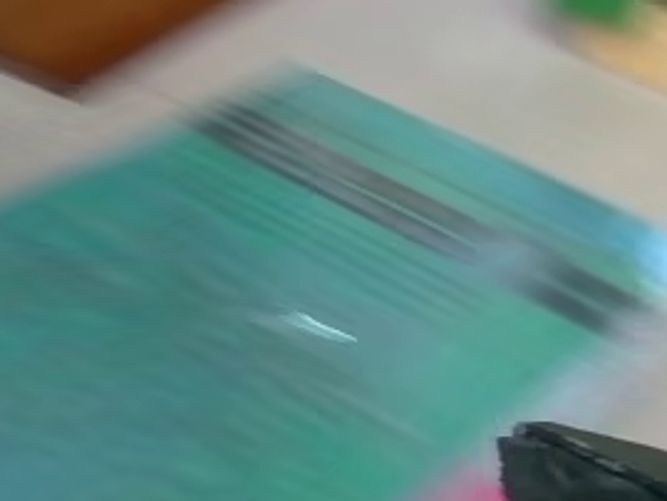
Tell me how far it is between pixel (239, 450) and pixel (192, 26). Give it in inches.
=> The actual distance between pixel (239, 450) and pixel (192, 26) is close to 11.6 in.
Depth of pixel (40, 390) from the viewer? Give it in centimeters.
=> The distance between the lens and pixel (40, 390) is 23.1 cm.
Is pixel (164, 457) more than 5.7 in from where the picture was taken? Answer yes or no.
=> yes
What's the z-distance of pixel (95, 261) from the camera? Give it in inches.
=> Pixel (95, 261) is at a depth of 10.7 in.
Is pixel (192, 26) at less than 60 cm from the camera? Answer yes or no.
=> yes
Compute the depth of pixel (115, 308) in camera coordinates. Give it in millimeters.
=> The range from the camera to pixel (115, 308) is 259 mm.
